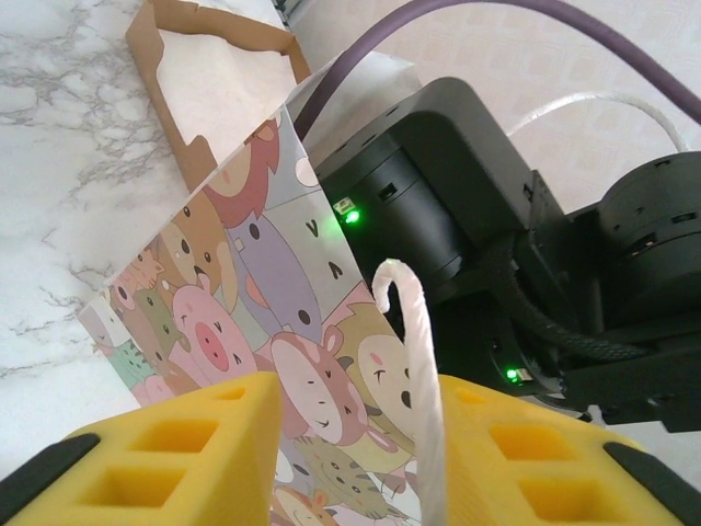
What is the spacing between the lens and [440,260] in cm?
13.8

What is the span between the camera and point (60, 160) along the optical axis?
0.34 meters

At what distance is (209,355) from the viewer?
217 mm

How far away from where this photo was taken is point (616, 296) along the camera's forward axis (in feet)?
0.41

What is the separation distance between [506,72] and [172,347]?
20.71 inches

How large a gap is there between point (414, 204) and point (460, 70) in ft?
1.74

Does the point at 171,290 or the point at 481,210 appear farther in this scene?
the point at 171,290

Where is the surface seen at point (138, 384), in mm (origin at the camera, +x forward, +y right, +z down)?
(300, -148, 87)

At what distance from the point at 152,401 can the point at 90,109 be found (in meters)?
0.26

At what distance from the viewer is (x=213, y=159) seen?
37.9cm

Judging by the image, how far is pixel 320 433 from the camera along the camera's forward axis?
189 mm

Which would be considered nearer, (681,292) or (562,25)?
(681,292)

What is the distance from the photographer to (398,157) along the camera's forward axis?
0.424 ft

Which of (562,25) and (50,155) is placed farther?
(562,25)

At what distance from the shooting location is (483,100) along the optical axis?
0.58m

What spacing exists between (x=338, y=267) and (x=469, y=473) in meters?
0.09

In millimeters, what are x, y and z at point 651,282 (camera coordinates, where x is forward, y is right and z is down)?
(113, 81, 6)
